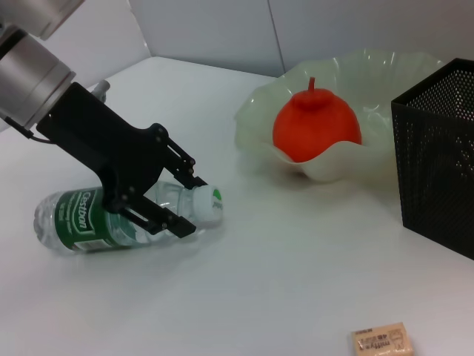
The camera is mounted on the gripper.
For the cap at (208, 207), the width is 2.8 cm.
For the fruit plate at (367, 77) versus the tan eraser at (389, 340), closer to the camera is the tan eraser.
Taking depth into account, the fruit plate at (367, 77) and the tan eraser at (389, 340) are 32.1 cm apart.
